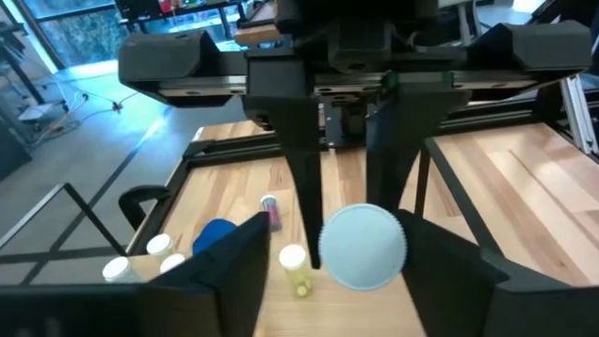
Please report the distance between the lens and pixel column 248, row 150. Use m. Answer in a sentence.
The depth of pixel column 248, row 150 is 0.662m.
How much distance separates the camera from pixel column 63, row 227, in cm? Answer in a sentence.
The range from the camera to pixel column 63, row 227 is 193.2cm.
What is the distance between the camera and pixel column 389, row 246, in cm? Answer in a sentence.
Pixel column 389, row 246 is at a depth of 9.1cm.
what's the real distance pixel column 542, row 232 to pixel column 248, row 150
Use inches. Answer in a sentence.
The vector from pixel column 542, row 232 to pixel column 248, row 150 has a length of 20.6in.
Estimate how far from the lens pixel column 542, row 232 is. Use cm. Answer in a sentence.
The distance between the lens and pixel column 542, row 232 is 39.4cm.
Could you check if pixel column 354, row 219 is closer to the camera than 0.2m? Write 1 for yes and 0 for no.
1
